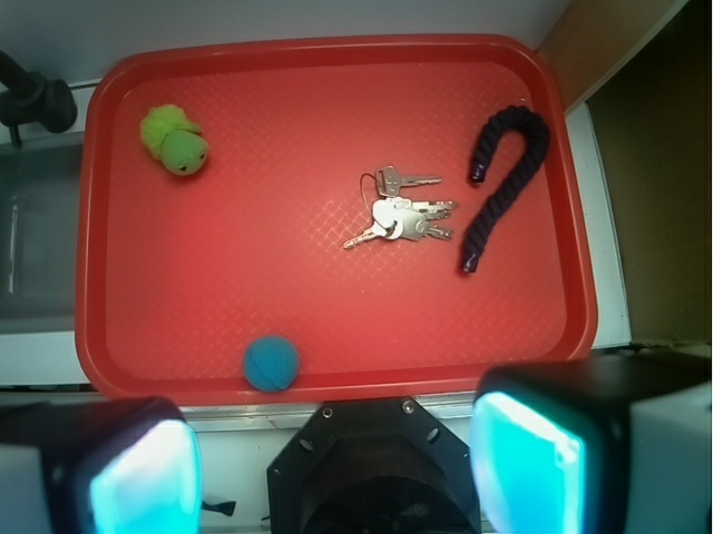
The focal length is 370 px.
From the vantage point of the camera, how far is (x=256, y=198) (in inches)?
11.88

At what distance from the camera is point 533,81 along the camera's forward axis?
1.027 feet

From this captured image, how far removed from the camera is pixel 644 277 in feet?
0.928

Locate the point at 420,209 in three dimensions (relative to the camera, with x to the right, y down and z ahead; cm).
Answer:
(6.6, -5.1, 29.7)

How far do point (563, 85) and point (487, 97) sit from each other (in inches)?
2.64

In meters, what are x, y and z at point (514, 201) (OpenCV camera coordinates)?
(0.146, -0.059, 0.301)

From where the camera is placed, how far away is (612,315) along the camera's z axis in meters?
0.299

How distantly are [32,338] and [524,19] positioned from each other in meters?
0.507

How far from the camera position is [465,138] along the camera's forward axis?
0.309 m

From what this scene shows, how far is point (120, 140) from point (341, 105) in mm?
195

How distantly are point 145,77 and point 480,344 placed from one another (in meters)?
0.369

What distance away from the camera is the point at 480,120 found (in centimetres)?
31.2

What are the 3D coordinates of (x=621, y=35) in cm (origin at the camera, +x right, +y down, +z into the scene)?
(20.0, -16.8, 23.2)

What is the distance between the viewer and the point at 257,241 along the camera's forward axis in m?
0.297

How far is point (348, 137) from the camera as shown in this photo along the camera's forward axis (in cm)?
30.9

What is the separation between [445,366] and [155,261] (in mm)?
246

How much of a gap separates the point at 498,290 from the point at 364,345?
11.6 centimetres

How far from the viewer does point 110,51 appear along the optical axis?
0.305m
